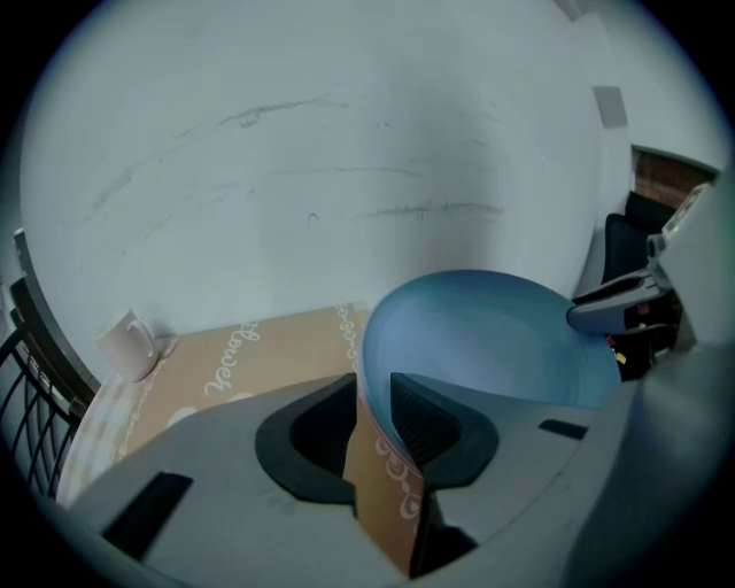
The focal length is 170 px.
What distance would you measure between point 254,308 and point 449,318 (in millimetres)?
271

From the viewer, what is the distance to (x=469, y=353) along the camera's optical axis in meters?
0.148

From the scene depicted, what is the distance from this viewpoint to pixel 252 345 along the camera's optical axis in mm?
202

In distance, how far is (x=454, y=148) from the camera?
20.8 cm

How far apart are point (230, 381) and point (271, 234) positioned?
0.188 metres

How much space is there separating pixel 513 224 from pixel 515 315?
10.56 inches

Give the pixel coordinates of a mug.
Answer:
(129,343)

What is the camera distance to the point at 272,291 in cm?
23.6

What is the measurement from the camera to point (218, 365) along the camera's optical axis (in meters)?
0.169

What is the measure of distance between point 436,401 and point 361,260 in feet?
0.709

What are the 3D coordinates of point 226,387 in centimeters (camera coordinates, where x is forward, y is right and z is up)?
(14.5, -16.1, -10.7)

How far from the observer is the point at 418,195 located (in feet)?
0.761

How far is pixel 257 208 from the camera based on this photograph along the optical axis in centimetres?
18.4

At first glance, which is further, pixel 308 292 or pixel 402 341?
pixel 308 292

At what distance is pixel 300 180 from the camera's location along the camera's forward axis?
18.5 centimetres

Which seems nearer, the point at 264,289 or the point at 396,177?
the point at 396,177

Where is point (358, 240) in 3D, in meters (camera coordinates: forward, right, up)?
(0.240, -0.018, 0.073)

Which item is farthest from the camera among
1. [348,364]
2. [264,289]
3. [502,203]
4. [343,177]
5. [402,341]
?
[502,203]
